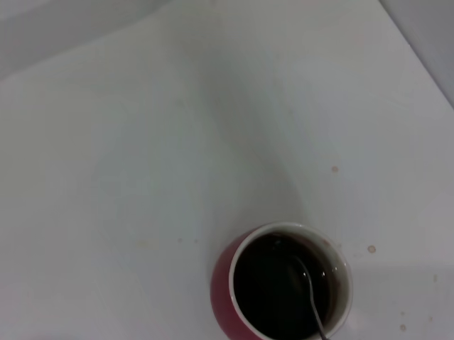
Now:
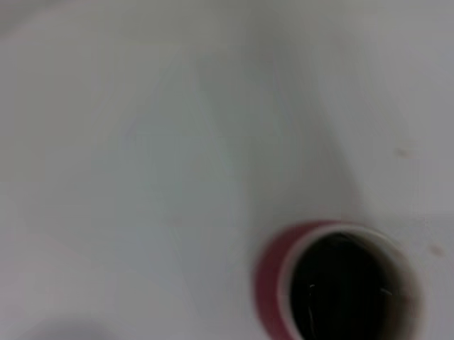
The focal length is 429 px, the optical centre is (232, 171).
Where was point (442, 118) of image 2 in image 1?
[369, 137]
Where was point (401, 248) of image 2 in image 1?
[345, 249]
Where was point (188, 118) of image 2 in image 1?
[152, 153]
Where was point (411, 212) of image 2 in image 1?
[351, 218]
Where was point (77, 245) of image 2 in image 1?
[57, 272]
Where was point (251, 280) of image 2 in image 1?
[217, 289]
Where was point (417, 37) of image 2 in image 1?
[341, 73]
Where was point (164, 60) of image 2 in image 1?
[127, 106]
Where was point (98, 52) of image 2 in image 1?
[69, 104]
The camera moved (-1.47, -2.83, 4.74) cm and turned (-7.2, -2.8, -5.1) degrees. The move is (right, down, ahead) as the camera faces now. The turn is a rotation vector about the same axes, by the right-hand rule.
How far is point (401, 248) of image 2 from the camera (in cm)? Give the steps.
Same point in image 1: (345, 249)
Lens distortion: small
Corrected for the turn = (345, 249) rotated by (7.2, 2.8, 5.1) degrees = (361, 206)
Parallax in y = 206 - 248 = -42 px
Pixels from centre = 206 - 171 = 35 px
Depth = (focal length * move down - pixels from centre * move ahead) / parallax = (429 * (-2.83) - 35 * 4.74) / (-42) = (-1214.07 - 165.9) / (-42) = -1379.97 / (-42) = 32.9 cm
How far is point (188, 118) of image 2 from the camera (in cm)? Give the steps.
Same point in image 1: (152, 153)
Lens distortion: small
Corrected for the turn = (152, 153) rotated by (7.2, 2.8, 5.1) degrees = (177, 93)
Parallax in y = 93 - 118 = -25 px
Pixels from centre = 93 - 171 = -78 px
Depth = (focal length * move down - pixels from centre * move ahead) / parallax = (429 * (-2.83) - (-78) * 4.74) / (-25) = (-1214.07 - (-369.72)) / (-25) = -844.35 / (-25) = 33.8 cm
